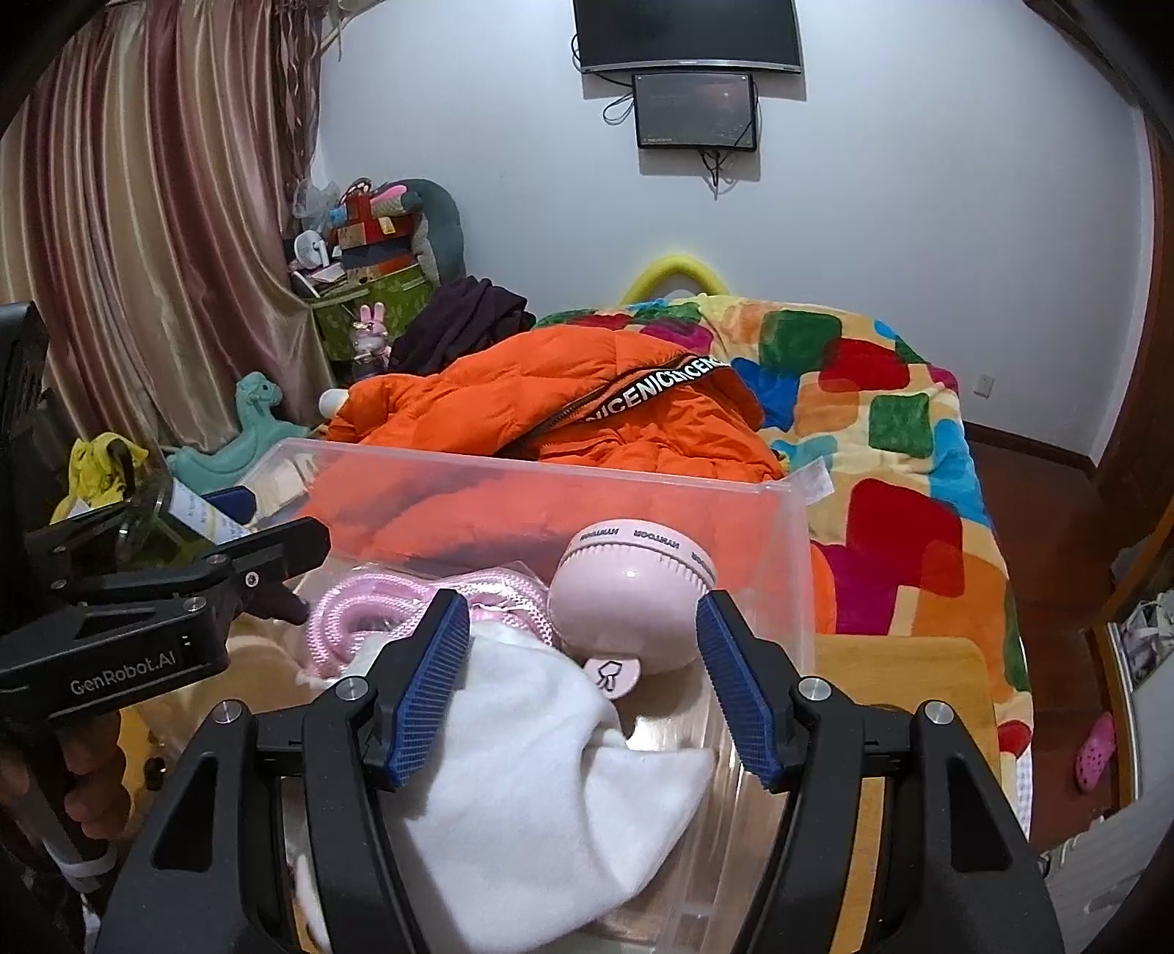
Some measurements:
Prompt: teleop here, will the pink round gadget near (629, 584) fit between the pads at 1 inch open? Write 1 for yes and 0 for no.
Response: 0

Prompt: Length of the straight line joining the colourful blanket near (902, 534) and the pink round gadget near (629, 584)?
Response: 17 inches

Prompt: Which one is more distant from the lens: the colourful blanket near (902, 534) or the white cloth near (532, 823)?
Response: The colourful blanket

